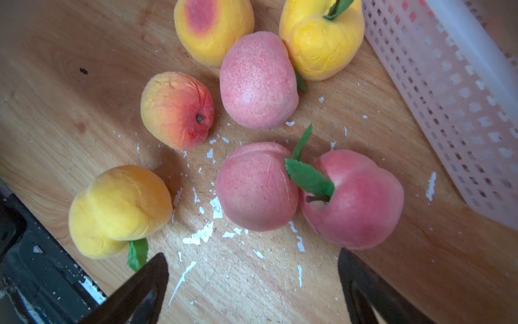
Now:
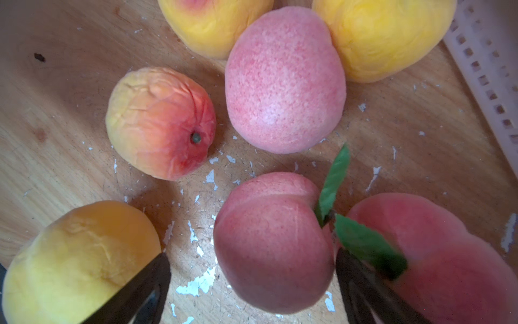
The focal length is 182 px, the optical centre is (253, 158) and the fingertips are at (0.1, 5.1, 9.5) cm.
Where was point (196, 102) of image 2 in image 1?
[200, 93]
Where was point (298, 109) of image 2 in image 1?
[263, 91]
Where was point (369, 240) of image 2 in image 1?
[309, 174]
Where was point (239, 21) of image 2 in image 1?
[228, 41]
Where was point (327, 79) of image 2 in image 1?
[280, 72]
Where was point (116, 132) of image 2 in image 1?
[148, 111]
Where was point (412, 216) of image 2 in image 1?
[336, 158]
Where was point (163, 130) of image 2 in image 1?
[178, 108]
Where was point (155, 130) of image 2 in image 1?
[174, 108]
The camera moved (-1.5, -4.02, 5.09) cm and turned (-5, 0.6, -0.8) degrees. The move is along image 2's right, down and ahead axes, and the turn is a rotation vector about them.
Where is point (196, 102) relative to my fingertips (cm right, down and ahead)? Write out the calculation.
Match in image 1: (200, 93)
Lens distortion: small, but non-square pixels can throw off triangulation
Estimated depth ≈ 11.7 cm
Right of the camera ≈ -3.7 cm
Down from the camera ≈ -3.4 cm
From the fingertips = (right, down, depth) − fingertips = (-3.7, -3.4, 11.7) − (0.1, 5.1, 9.5) = (-3.8, -8.5, 2.2) cm
Would closing now pinch that exact spot? no
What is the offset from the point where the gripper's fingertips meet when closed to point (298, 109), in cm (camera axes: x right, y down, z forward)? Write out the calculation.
Match in image 1: (263, 91)
Lens distortion: small, but non-square pixels can throw off triangulation
Estimated depth ≈ 9.1 cm
Right of the camera ≈ 2.3 cm
Down from the camera ≈ -2.3 cm
From the fingertips = (right, down, depth) − fingertips = (2.3, -2.3, 9.1) − (0.1, 5.1, 9.5) = (2.2, -7.4, -0.4) cm
Would closing now pinch that exact spot? no
